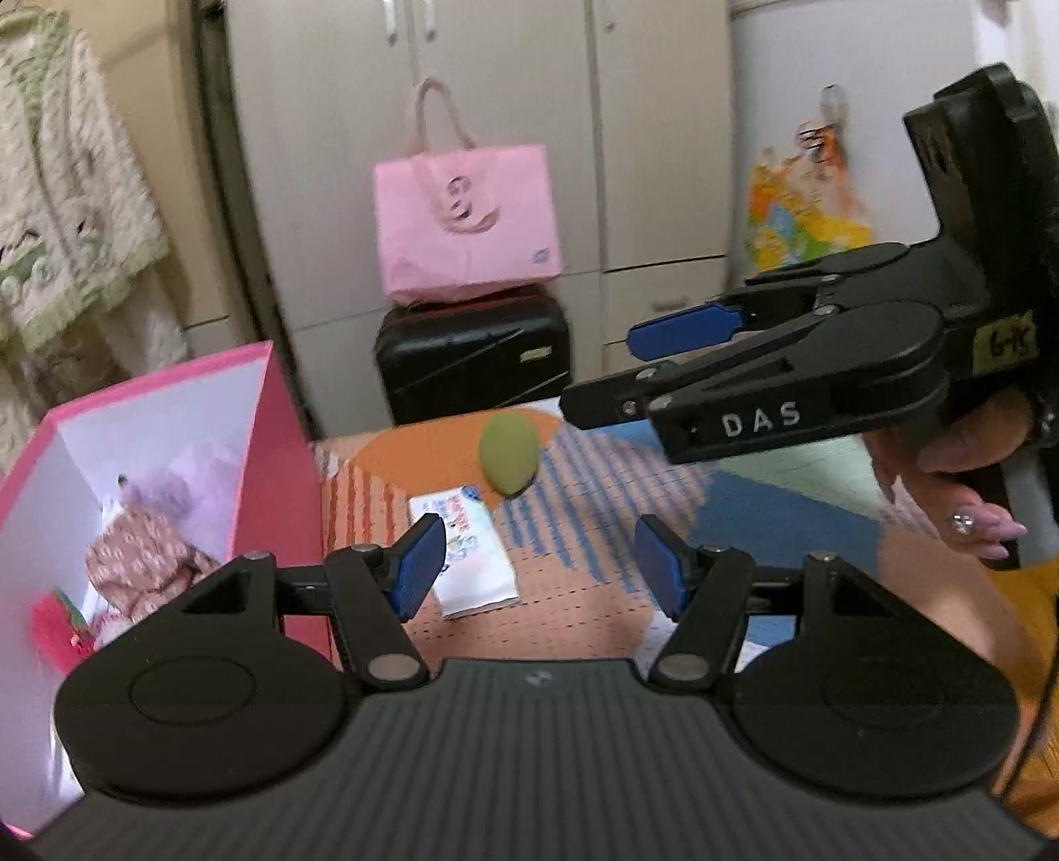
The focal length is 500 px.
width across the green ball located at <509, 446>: 39mm
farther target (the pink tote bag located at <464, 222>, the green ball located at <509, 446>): the pink tote bag
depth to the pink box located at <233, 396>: 278mm
